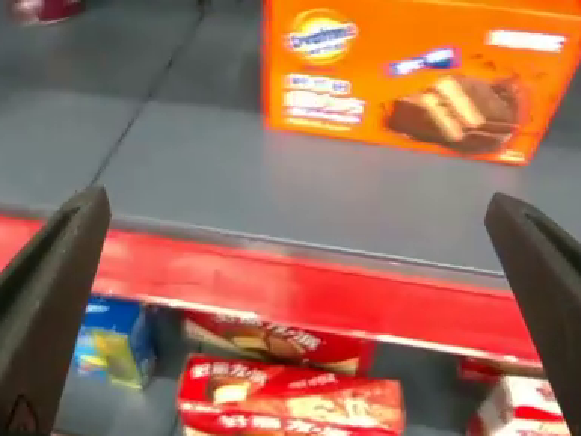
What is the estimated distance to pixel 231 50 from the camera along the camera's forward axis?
0.43 m

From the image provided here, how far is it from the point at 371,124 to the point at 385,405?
33.1cm

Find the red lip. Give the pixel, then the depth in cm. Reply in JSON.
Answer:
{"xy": [313, 275], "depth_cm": 27.9}

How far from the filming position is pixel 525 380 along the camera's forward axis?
0.54m

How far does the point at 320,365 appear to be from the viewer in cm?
62.7

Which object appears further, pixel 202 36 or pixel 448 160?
pixel 202 36

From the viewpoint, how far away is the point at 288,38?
320 millimetres

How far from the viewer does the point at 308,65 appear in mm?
328

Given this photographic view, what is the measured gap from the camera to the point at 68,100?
1.237ft

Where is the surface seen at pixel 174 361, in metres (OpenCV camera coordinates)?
(-0.156, 0.193, 0.651)

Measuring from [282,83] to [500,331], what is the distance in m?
0.21

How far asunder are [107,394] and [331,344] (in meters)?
0.29

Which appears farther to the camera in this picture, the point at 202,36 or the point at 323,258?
the point at 202,36

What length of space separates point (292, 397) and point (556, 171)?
34.6 centimetres

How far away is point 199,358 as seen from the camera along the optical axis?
0.55 metres

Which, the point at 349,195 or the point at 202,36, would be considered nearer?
the point at 349,195

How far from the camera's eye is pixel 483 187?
33.0cm

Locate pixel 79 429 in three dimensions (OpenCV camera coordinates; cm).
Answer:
(-26.0, 26.0, 58.8)
